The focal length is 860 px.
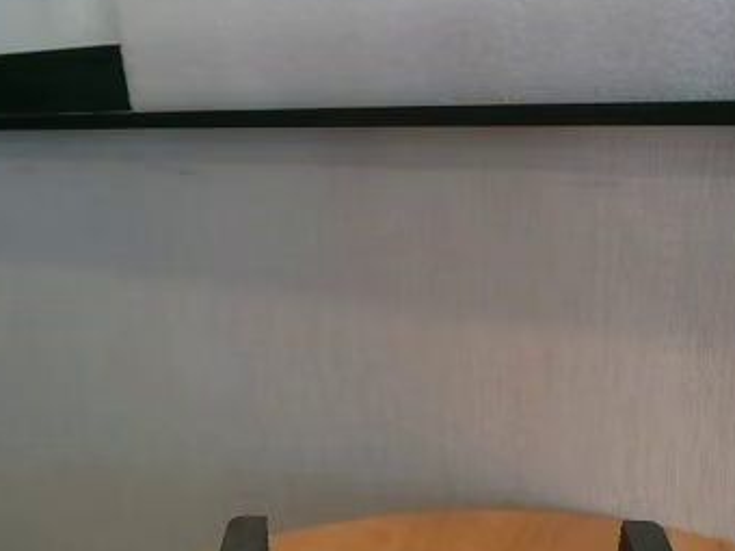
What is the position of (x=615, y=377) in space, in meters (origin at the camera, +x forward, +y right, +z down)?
(0.483, 0.142, 0.058)

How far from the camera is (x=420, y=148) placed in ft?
1.666

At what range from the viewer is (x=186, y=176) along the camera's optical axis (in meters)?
0.620

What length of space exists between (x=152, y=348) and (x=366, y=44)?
33.7 centimetres

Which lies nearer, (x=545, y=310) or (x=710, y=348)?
(x=710, y=348)

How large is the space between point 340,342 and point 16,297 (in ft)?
1.188

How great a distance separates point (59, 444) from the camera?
822 millimetres

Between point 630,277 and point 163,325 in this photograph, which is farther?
point 163,325

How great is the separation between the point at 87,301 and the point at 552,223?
1.402 ft

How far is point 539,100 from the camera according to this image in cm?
44.0

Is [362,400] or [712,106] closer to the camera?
[712,106]

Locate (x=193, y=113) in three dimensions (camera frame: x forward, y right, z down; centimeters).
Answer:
(56.1, -11.2, -10.4)

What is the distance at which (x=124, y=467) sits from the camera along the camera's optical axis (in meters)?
0.776

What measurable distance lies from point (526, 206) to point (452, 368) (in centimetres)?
12.1

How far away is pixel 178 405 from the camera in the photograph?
705mm

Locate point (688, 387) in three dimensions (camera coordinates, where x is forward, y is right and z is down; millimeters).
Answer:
(461, 176, 62)

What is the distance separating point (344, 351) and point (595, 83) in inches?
10.08

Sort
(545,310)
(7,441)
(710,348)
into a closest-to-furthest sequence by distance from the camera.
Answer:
(710,348) < (545,310) < (7,441)

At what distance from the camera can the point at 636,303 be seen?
1.520 ft

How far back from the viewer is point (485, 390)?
1.754 feet

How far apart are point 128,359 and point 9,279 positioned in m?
0.152

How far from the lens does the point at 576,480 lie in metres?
0.519

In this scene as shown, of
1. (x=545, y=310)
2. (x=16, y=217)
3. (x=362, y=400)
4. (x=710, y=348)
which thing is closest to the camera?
(x=710, y=348)
